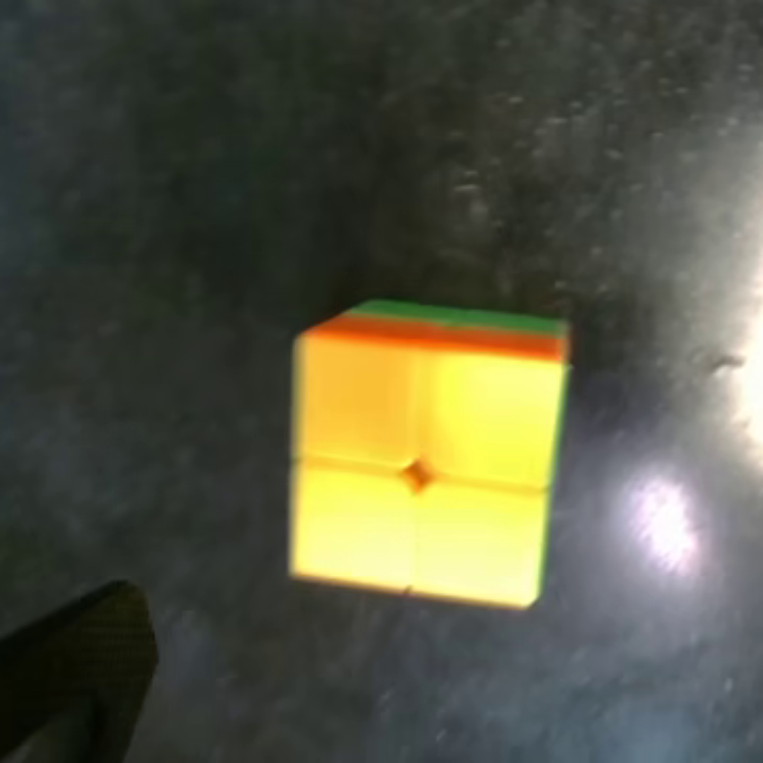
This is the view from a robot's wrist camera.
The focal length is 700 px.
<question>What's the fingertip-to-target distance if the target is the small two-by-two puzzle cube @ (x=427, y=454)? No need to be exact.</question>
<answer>about 0.04 m</answer>
